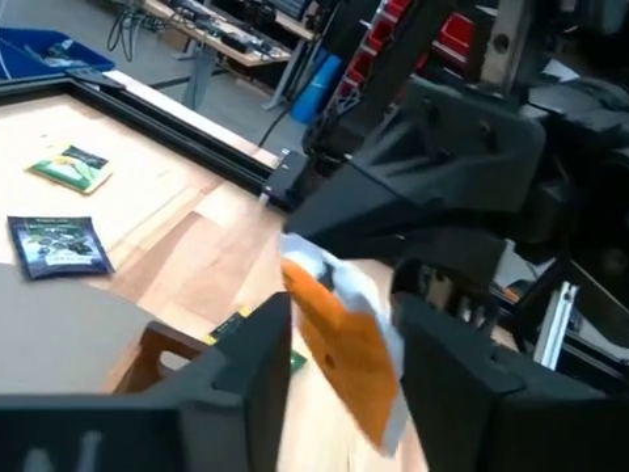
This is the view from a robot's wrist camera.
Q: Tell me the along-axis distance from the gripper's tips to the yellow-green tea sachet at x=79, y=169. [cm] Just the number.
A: 34.5
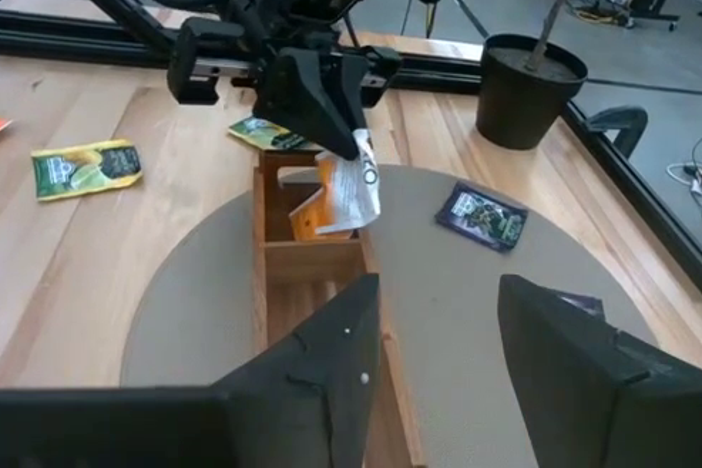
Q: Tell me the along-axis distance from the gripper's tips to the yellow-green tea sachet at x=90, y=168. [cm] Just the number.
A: 27.7
